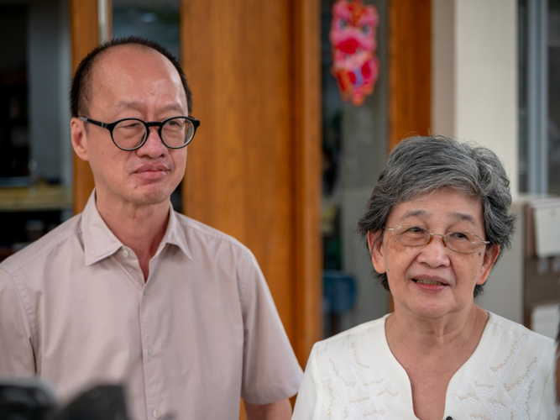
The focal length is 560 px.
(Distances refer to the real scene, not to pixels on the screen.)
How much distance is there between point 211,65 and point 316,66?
1.81 ft

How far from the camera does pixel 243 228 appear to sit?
106 inches

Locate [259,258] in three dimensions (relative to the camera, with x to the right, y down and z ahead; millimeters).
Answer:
(-99, 237, 2758)

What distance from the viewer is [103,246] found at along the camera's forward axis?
4.61ft

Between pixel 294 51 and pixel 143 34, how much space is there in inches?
30.2

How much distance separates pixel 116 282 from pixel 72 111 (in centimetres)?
48

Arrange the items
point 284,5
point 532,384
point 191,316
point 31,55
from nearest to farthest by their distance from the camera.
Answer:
point 532,384, point 191,316, point 31,55, point 284,5

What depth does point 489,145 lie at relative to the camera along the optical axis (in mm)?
2984

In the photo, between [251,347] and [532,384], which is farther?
[251,347]

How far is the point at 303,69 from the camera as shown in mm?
2752

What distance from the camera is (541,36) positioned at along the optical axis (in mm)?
3477

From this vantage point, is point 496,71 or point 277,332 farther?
point 496,71

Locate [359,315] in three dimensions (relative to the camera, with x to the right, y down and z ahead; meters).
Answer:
(0.44, 0.58, 3.07)

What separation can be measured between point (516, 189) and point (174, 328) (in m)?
2.37

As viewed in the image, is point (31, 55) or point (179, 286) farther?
point (31, 55)

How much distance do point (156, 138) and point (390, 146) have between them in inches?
74.3

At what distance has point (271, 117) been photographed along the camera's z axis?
9.02ft

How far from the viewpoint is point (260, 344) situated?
62.7 inches

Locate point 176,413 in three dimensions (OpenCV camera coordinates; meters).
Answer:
(-0.26, 0.51, 1.40)

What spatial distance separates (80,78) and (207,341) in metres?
0.77

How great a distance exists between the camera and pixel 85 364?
1350mm

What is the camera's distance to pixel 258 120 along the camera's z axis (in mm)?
2707

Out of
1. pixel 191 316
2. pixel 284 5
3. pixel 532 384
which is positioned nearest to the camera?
pixel 532 384
